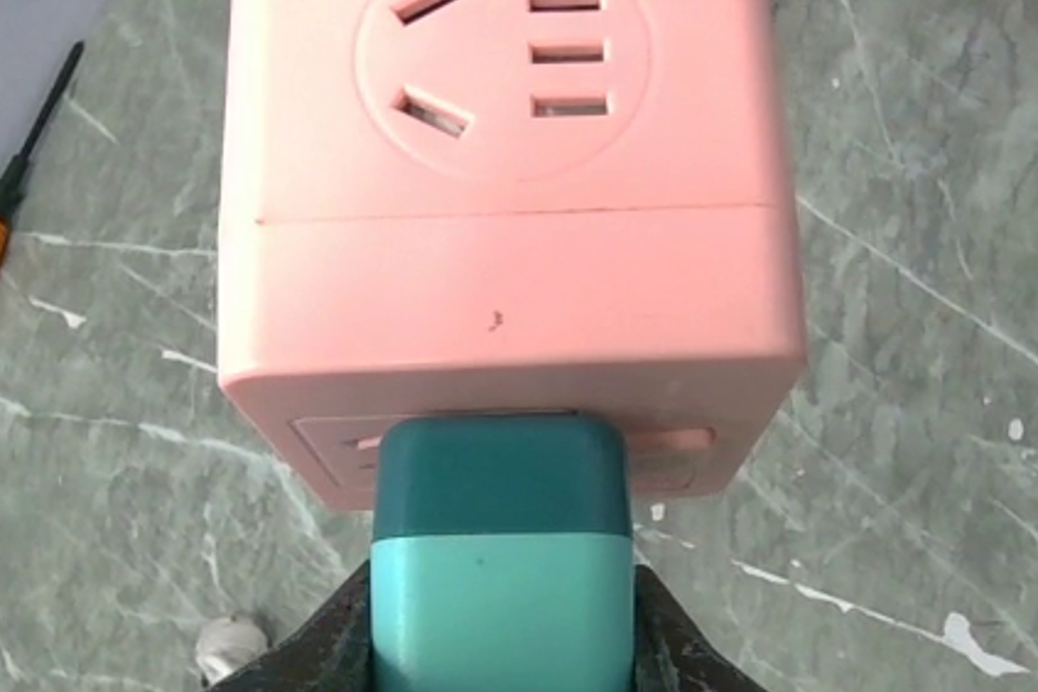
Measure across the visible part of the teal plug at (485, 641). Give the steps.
Physical span ~ 2.6 cm
Edge pixels: (374, 641), (631, 641)
Span in the image = 631 - 374 = 257 px
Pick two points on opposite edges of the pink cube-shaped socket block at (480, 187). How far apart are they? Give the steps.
Physical span ~ 5.7 cm
Edge pixels: (221, 196), (790, 177)
Span in the image = sqrt((790 - 221)**2 + (196 - 177)**2) = 569 px
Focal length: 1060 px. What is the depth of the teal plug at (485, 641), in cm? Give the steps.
Depth = focal length * physical span / span in the image = 1060 * 2.6 / 257 = 10.7 cm
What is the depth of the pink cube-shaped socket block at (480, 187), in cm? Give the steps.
Depth = focal length * physical span / span in the image = 1060 * 5.7 / 569 = 10.6 cm
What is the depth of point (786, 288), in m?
0.103
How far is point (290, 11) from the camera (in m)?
0.110
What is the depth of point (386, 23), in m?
0.109
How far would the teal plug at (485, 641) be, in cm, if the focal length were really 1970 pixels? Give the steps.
Depth = focal length * physical span / span in the image = 1970 * 2.6 / 257 = 19.9 cm
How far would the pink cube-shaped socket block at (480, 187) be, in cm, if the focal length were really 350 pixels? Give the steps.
Depth = focal length * physical span / span in the image = 350 * 5.7 / 569 = 3.5 cm
